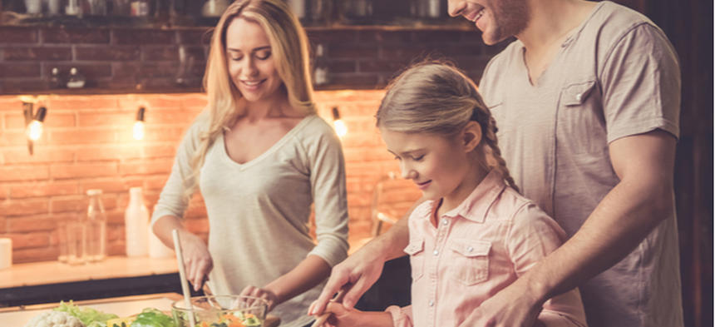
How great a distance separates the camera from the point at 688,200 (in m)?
4.30

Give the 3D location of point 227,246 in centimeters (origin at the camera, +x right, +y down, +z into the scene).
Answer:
(-38, 25, 237)

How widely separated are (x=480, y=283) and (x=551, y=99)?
1.25ft

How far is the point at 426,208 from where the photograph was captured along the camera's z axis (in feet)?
5.42

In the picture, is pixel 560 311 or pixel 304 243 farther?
pixel 304 243

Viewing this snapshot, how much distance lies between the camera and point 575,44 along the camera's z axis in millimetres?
1511

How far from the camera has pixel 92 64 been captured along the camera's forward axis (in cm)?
391

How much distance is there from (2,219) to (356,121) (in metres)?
1.88

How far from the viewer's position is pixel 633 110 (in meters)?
1.38

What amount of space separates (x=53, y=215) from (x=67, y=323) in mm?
2435

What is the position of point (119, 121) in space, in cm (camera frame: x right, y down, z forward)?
(-120, -21, 405)

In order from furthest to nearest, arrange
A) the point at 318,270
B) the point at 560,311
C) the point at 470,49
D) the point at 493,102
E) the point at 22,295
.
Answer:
1. the point at 470,49
2. the point at 22,295
3. the point at 318,270
4. the point at 493,102
5. the point at 560,311

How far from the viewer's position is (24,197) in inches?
154

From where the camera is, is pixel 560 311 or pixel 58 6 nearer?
pixel 560 311

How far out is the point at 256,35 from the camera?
233 centimetres

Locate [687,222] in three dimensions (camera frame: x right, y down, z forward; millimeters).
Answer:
(1778, 318, 4316)

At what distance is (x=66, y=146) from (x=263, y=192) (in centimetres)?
205

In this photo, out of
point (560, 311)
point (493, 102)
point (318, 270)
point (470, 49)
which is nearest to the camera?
point (560, 311)

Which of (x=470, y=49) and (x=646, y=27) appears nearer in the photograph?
(x=646, y=27)

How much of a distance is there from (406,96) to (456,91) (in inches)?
3.6

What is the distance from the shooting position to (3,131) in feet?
12.6

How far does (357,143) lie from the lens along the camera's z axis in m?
4.50

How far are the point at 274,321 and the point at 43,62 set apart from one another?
8.35 feet
